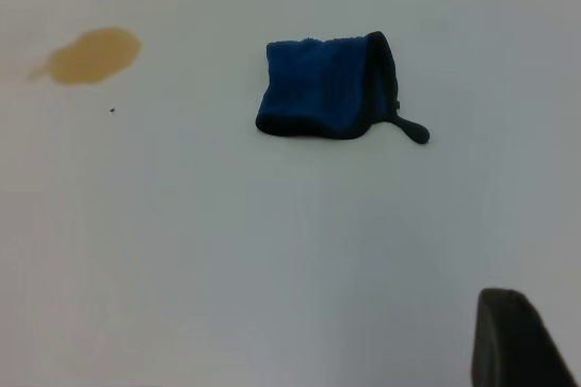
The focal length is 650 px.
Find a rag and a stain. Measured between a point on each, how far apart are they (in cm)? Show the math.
Rag: pixel (325, 90), depth ≈ 57.4 cm
Stain: pixel (89, 57), depth ≈ 62.1 cm
Difference in the image plane ≈ 22.7 cm
Depth difference = 62.1 − 57.4 = 4.7 cm
Distance = √(difference in the image plane² + depth difference²) = √(22.7² + 4.7²) = 23.2 cm
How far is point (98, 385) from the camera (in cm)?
45.5
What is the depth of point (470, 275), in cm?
49.2
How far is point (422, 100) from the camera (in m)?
0.584
